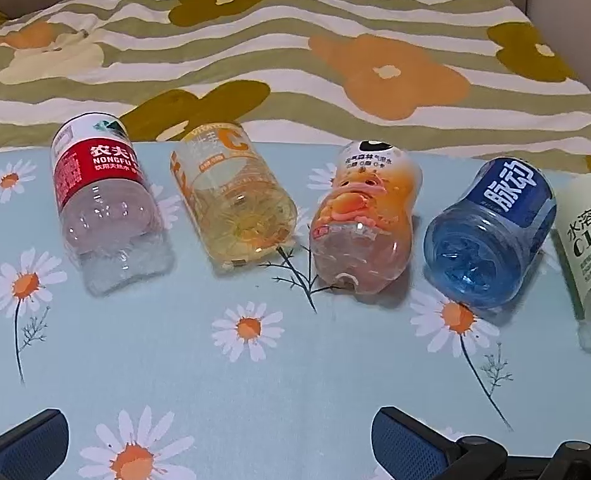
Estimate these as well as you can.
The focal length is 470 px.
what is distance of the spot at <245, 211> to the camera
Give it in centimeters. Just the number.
26.9

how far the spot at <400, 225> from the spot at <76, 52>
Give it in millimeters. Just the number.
865

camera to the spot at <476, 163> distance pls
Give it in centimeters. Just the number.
36.6

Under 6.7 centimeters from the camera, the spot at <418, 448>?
No

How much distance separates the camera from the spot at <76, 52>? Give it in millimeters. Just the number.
847

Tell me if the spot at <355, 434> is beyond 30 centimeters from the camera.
No

